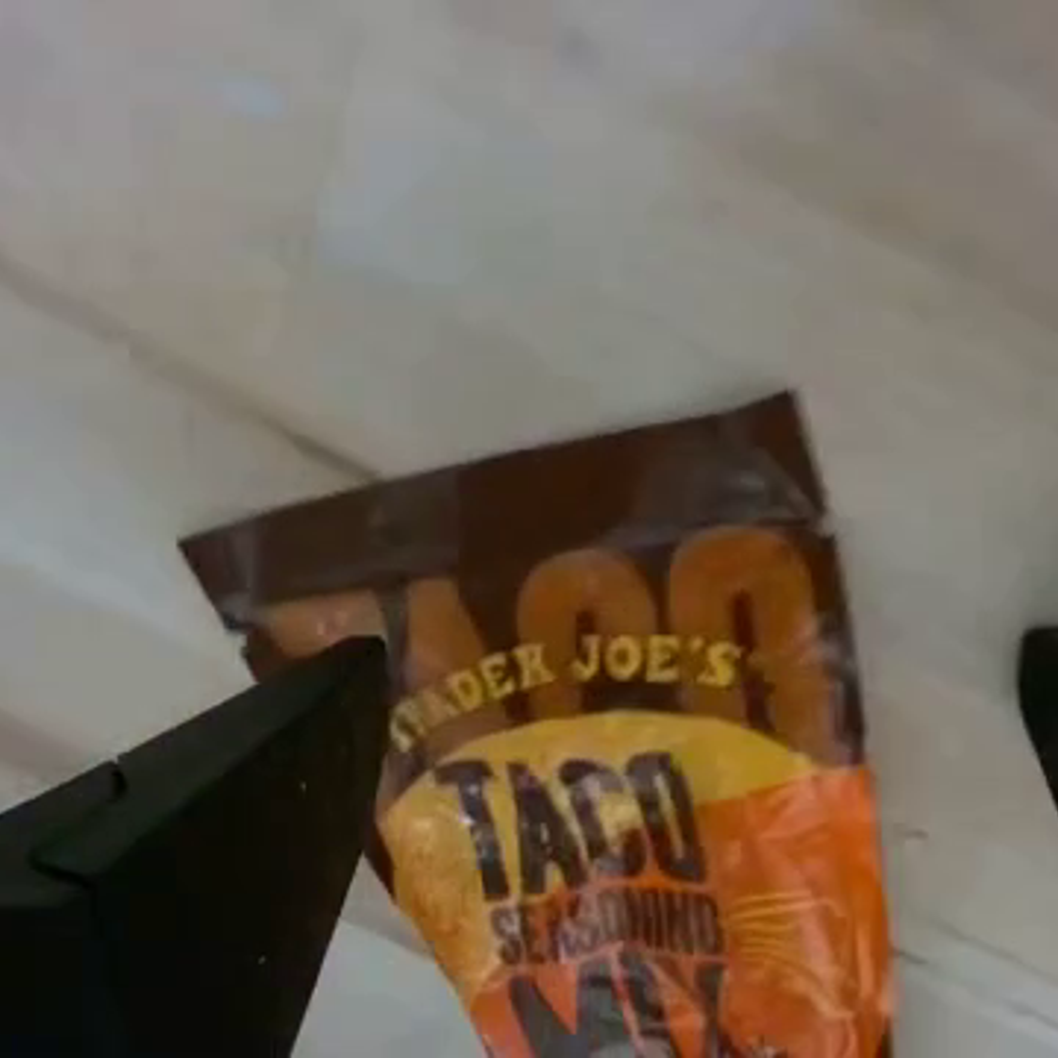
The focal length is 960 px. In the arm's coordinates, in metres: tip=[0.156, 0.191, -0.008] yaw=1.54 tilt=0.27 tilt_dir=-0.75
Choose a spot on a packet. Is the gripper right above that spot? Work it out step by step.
Packet: pixel (642, 771)
Going straight down, the gripper lands at: (735, 684)
Gap right in the image: about -0.010 m
Gap up in the image: about -0.008 m
Image right, in the arm's axes = (cos(yaw), sin(yaw)) = (cos(1.54), sin(1.54)) = (0.031, 1.000)
Image up, in the arm's axes = (-sin(yaw), cos(yaw)) = (-1.000, 0.031)
Move = gap right * image right + gap up * image up = -0.010 * (0.031, 1.000) + (-0.008) * (-1.000, 0.031) = (0.008, -0.010) m
Target = tip + move = (0.156, 0.191) + (0.008, -0.010) = (0.164, 0.181) m
Length of the move = sqrt(0.008^2 + (-0.010)^2) = 0.013 m
Lined up (within 0.02 m)? 0.013 < 0.02, so yes
